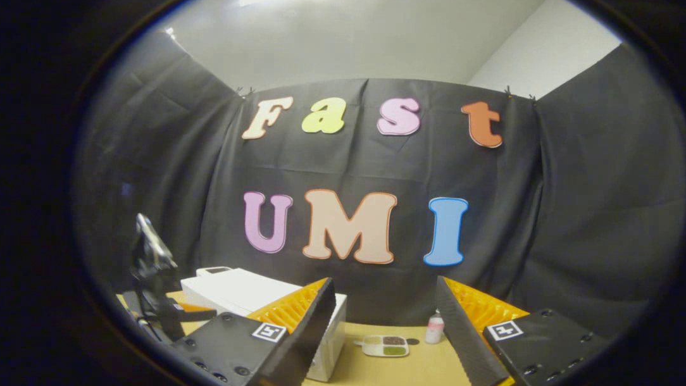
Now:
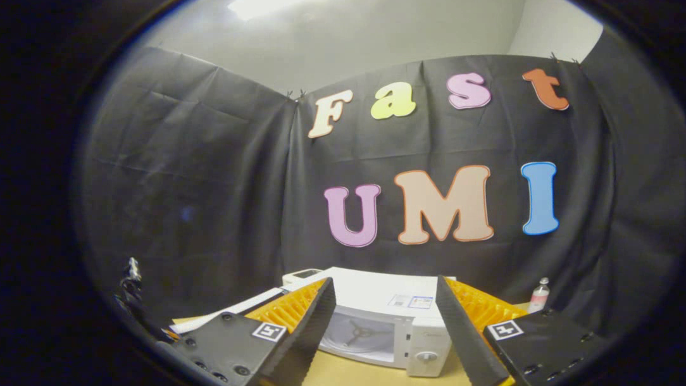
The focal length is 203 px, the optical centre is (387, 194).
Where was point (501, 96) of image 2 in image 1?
[430, 126]
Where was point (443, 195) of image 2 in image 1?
[348, 217]
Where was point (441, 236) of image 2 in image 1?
[342, 255]
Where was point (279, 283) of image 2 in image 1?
[192, 275]
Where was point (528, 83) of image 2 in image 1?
[465, 116]
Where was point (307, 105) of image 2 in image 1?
[251, 105]
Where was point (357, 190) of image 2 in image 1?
[272, 198]
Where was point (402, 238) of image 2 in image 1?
[306, 251]
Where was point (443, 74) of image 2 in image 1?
[382, 96]
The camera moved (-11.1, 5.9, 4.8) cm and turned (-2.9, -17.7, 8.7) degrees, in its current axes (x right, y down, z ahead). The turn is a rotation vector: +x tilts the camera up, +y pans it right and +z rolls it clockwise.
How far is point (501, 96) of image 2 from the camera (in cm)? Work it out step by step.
In image 1: (430, 126)
Lens distortion: too large to triangulate
Estimated depth ~ 69.9 cm
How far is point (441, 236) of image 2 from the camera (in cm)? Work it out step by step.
In image 1: (342, 255)
Lens distortion: too large to triangulate
Estimated depth ~ 73.8 cm
